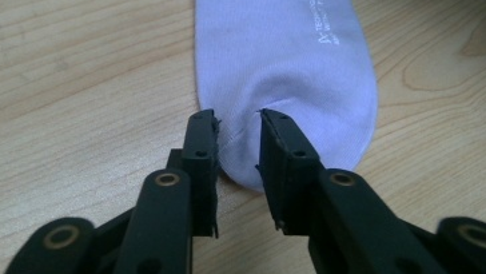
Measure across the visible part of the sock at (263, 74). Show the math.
Physical size ≈ 7.2 cm
Edges: (196, 74), (373, 74)
Apparent size = 373 - 196 = 177 px
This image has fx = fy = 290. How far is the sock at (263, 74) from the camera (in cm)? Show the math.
Distance from the camera = focal length × physical size / apparent size = 290 × 7.2 / 177 = 11.8 cm
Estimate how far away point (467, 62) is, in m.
0.15
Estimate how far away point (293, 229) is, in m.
0.08
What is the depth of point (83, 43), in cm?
13.2
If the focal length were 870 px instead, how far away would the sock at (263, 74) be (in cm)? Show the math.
Distance from the camera = focal length × physical size / apparent size = 870 × 7.2 / 177 = 35.4 cm
